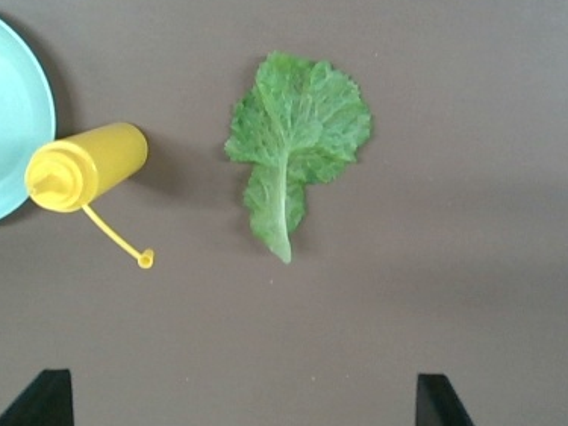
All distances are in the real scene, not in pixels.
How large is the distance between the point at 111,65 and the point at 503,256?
0.387 metres

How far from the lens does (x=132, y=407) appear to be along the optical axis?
0.583m

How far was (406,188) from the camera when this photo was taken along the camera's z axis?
51.9cm

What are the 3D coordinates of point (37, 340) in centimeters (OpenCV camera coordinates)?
(-23.5, 12.1, 56.7)

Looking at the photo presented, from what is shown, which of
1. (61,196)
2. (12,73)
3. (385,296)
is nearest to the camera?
(61,196)

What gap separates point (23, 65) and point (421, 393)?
457 millimetres

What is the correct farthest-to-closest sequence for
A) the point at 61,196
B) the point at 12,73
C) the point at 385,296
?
the point at 385,296, the point at 12,73, the point at 61,196

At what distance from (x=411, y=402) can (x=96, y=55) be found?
43.2cm

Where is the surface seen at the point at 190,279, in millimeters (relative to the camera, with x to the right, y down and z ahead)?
(-86, 61, 547)

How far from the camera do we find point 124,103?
1.659 ft

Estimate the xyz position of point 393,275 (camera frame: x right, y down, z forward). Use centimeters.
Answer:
(10.0, 5.6, 54.1)

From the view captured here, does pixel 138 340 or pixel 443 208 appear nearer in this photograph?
pixel 443 208

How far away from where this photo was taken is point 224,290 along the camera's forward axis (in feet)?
1.800

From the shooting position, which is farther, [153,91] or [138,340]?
[138,340]

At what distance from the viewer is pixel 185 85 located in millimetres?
500

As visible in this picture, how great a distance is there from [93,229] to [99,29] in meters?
0.178

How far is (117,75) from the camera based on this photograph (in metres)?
0.499

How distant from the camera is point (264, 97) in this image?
47.6 cm

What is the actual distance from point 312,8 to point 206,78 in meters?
0.108

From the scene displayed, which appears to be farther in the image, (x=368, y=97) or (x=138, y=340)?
(x=138, y=340)

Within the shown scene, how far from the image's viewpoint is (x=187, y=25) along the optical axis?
48.7 centimetres

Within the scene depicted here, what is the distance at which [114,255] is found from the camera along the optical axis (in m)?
0.543

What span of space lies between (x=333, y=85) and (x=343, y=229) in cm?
13.0
